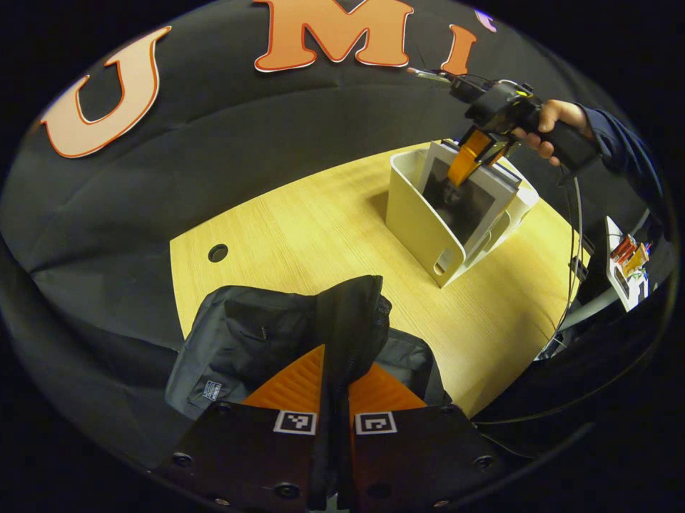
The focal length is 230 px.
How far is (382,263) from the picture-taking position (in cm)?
52.6

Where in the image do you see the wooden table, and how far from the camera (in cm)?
[318, 220], 62.1 cm

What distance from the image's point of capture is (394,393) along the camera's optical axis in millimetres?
87

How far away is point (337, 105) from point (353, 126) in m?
0.110

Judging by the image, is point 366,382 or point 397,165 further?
point 397,165

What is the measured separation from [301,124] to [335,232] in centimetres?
35.4

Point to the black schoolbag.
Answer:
[277,335]

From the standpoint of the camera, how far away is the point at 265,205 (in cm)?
67.6

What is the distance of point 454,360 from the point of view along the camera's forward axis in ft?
1.237

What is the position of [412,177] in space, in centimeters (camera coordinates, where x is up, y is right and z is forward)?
(22.2, 17.5, 51.4)

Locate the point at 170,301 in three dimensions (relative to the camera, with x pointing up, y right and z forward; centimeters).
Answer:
(-16.2, -55.5, 57.1)

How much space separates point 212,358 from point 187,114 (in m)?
0.554

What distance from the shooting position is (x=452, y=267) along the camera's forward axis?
395mm

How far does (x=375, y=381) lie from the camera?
0.099 meters

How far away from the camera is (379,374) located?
0.347ft

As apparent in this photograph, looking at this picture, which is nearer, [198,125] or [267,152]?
[198,125]

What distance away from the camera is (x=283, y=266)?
1.777ft

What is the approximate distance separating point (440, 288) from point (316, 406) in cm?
46.2

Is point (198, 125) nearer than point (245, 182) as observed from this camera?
Yes
